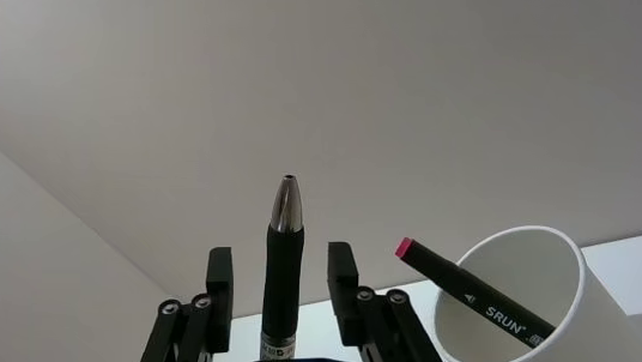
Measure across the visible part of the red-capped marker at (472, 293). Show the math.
Physical size: about 1.8 cm
Opposite edges: (464, 305), (482, 279)
Apparent size = sqrt((482 - 464)^2 + (305 - 279)^2) = 32 px
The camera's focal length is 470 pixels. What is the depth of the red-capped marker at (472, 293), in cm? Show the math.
Distance = focal length * physical size / apparent size = 470 * 1.8 / 32 = 26.4 cm
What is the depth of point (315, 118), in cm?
42.7
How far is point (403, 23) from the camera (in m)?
0.327
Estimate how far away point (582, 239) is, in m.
0.375
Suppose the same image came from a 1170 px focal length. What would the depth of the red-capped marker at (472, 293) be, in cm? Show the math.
Distance = focal length * physical size / apparent size = 1170 * 1.8 / 32 = 65.8 cm
